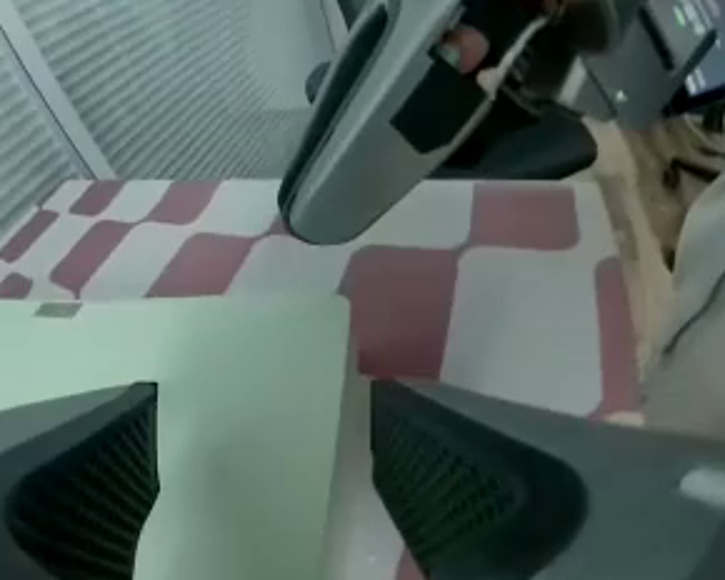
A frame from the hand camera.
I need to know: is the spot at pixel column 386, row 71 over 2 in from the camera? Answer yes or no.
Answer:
yes
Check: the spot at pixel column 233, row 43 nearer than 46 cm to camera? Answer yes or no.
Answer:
no
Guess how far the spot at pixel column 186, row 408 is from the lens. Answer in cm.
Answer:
13.0 cm
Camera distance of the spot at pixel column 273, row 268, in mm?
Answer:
247 mm
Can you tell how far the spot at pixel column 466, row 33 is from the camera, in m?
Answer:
0.090 m
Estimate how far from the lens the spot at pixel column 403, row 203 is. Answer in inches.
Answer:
10.3 in
